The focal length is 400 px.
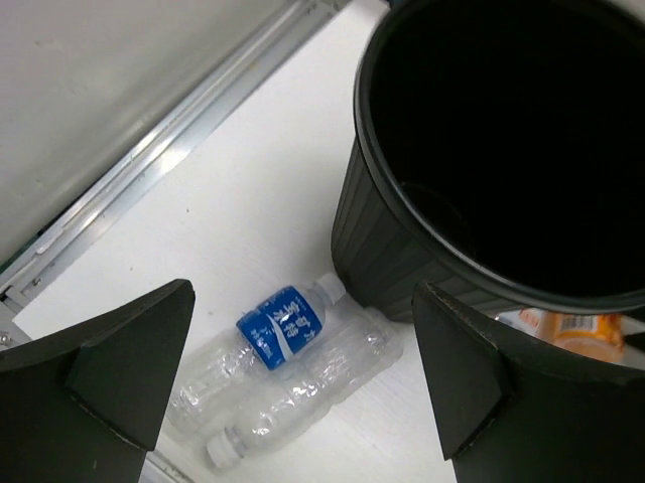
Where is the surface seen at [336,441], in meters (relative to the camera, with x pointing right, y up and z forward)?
(0.022, -0.204, 0.410)

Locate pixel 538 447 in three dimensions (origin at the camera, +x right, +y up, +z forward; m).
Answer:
(0.038, -0.034, 0.066)

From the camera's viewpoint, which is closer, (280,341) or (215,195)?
(280,341)

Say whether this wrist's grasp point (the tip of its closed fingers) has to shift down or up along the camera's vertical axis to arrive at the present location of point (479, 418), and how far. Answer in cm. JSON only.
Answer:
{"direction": "down", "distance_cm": 2.2}

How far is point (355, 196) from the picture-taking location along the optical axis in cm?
28.8

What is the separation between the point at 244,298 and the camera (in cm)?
44.5

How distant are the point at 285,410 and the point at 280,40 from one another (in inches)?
20.21

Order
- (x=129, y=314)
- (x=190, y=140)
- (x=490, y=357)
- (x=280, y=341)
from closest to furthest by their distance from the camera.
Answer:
1. (x=490, y=357)
2. (x=129, y=314)
3. (x=280, y=341)
4. (x=190, y=140)

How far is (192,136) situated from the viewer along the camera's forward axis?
1.681 feet

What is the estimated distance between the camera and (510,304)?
24.1 centimetres

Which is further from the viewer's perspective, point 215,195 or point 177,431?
point 215,195

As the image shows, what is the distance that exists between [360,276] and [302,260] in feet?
0.365

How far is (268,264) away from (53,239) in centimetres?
25.3

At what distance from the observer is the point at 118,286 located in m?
0.433

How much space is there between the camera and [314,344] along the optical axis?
41.1 cm

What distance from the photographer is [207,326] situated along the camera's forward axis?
430mm

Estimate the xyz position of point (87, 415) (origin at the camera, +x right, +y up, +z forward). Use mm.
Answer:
(-49, -37, 84)

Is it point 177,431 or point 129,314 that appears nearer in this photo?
point 129,314

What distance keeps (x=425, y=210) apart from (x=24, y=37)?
1.400 ft

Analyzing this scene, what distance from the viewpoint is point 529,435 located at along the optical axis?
6.7cm

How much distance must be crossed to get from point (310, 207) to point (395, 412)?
0.253 meters

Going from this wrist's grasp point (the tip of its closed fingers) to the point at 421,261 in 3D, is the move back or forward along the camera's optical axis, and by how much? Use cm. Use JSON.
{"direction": "forward", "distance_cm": 8.3}

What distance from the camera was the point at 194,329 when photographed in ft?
1.405

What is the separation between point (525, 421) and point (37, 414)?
86mm

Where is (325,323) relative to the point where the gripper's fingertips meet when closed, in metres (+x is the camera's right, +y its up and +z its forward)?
(0.017, -0.070, 0.290)

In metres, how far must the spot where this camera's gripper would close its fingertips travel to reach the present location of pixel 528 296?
0.122

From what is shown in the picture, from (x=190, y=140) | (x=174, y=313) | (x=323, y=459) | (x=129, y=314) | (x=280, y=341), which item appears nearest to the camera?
(x=129, y=314)
